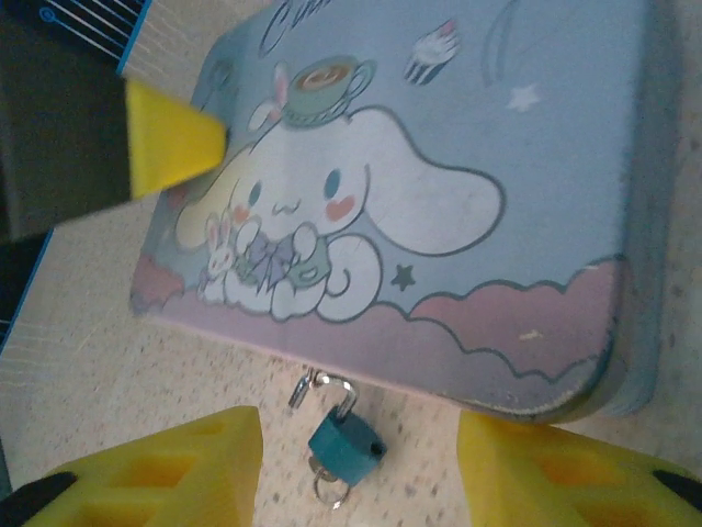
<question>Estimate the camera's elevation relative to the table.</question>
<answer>About 14.5 centimeters</answer>
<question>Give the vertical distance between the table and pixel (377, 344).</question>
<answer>About 7.4 centimeters</answer>
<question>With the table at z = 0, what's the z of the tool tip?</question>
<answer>About 6.8 centimeters</answer>
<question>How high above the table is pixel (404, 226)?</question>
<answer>About 7.5 centimeters</answer>
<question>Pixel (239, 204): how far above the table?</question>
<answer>About 7.4 centimeters</answer>
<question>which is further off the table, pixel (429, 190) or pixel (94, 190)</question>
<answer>Pixel (94, 190)</answer>
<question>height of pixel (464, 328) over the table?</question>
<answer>About 7.4 centimeters</answer>
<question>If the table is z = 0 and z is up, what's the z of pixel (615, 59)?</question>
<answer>About 7.6 centimeters</answer>
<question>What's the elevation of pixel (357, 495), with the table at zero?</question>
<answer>About 0.0 centimeters</answer>
